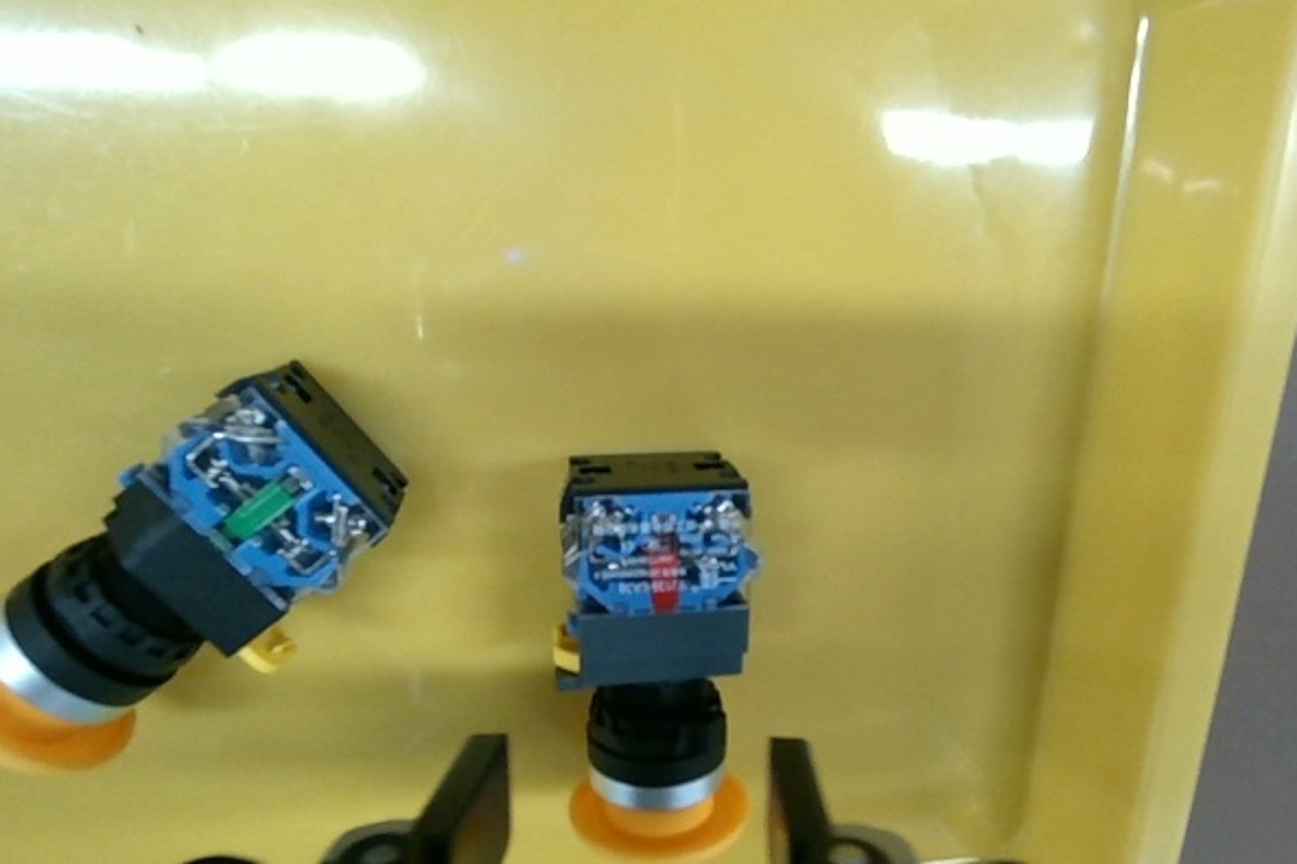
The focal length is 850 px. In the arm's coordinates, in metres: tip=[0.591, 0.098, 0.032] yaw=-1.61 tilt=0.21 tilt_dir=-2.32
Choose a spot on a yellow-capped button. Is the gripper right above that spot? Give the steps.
Yellow-capped button: at (655, 628)
Going straight down, the gripper lands at: (641, 775)
Offset right in the picture ≈ 0.004 m
Offset up in the picture ≈ 0.031 m
Picture right, in the arm's axes = (cos(yaw), sin(yaw)) = (cos(-1.61), sin(-1.61)) = (-0.039, -0.999)
Picture up, in the arm's axes = (-sin(yaw), cos(yaw)) = (0.999, -0.039)
Move = offset right · picture right + offset up · picture up = 0.004 · (-0.039, -0.999) + 0.031 · (0.999, -0.039) = (0.031, -0.005) m
Goal = tip + move = (0.591, 0.098) + (0.031, -0.005) = (0.622, 0.093) m
Distance to move = √(0.031² + (-0.005)²) = 0.031 m
Lined up (within 0.02 m)? 0.031 ≥ 0.02, so no
